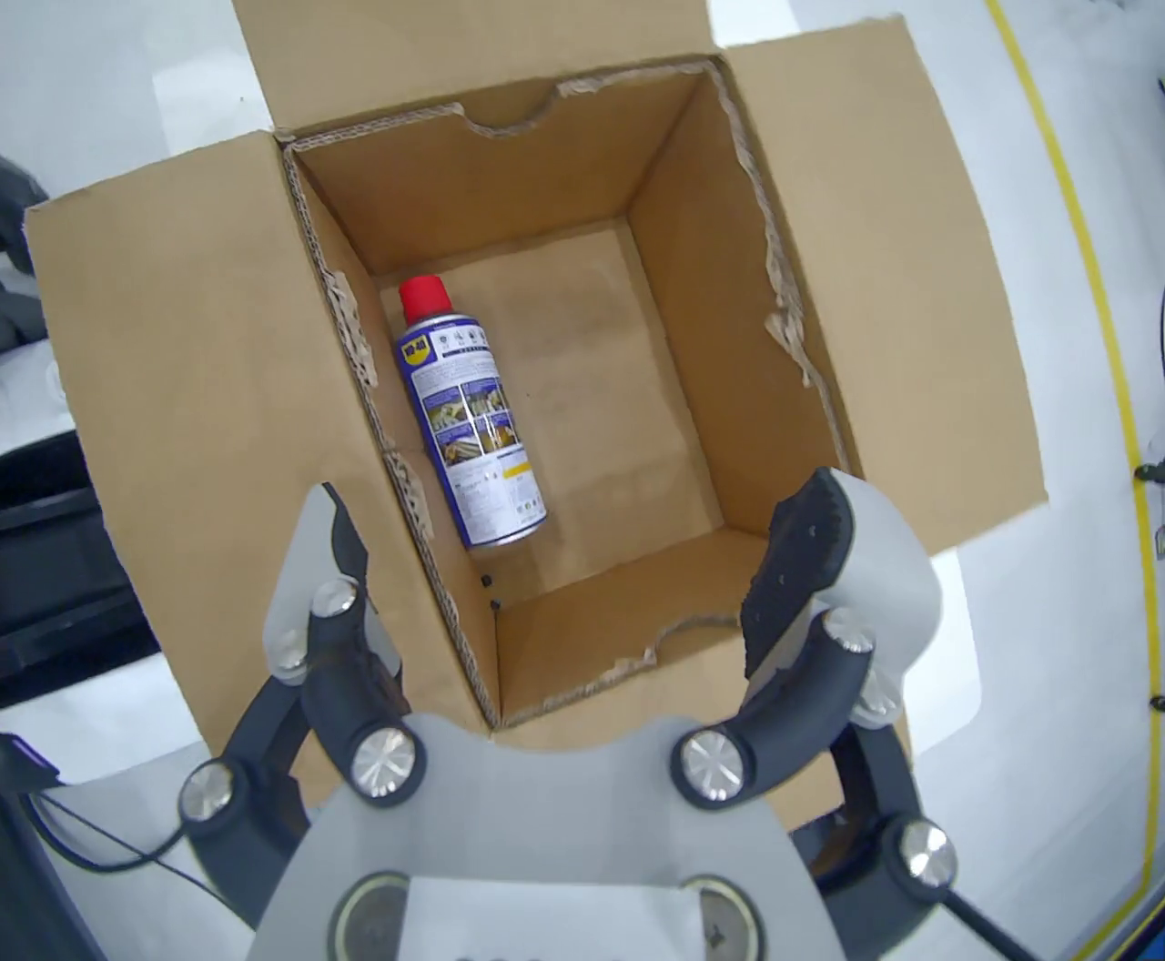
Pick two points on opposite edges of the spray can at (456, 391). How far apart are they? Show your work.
True size ≈ 19.5 cm
Edge pixels: (417, 276), (509, 543)
Size in the image = √((509 - 417)² + (543 - 276)²) = 282 px
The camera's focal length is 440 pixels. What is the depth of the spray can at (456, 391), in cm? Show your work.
Distance = focal length × true size / size in the image = 440 × 19.5 / 282 = 30.4 cm
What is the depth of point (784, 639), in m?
0.080
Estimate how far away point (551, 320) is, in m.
0.360
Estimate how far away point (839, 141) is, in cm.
22.2
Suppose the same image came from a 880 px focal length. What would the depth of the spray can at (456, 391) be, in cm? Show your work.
Distance = focal length × true size / size in the image = 880 × 19.5 / 282 = 60.9 cm
